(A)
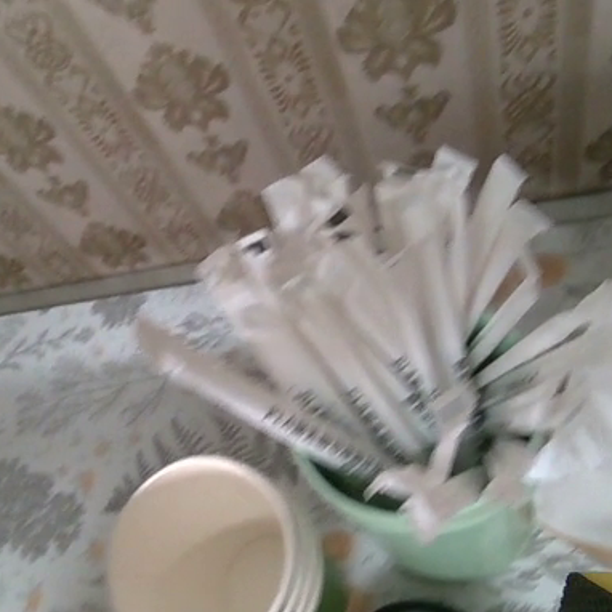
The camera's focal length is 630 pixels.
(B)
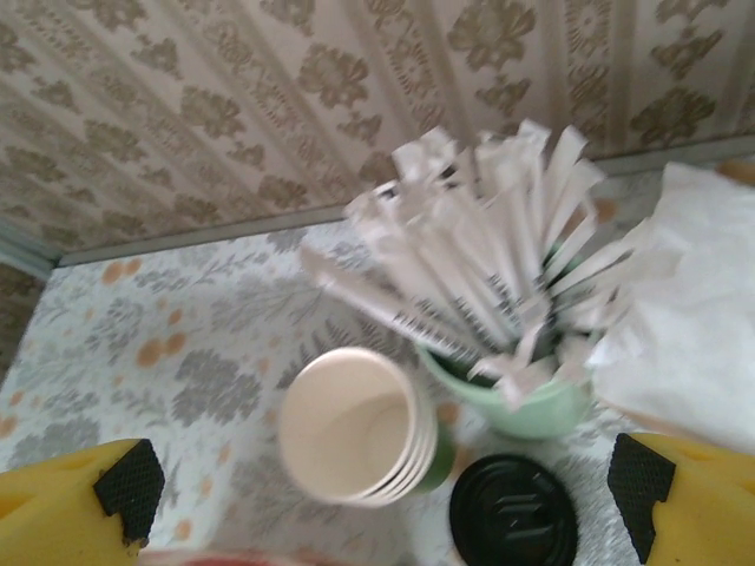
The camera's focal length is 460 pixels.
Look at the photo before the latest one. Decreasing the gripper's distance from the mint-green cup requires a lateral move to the right.
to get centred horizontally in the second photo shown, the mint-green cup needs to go left.
